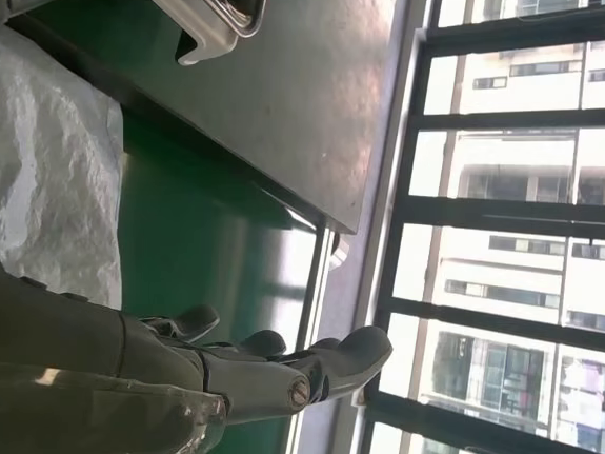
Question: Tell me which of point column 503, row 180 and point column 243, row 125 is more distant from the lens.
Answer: Point column 503, row 180.

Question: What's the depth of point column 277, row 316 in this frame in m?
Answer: About 0.54 m.

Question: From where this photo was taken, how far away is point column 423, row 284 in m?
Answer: About 2.17 m.

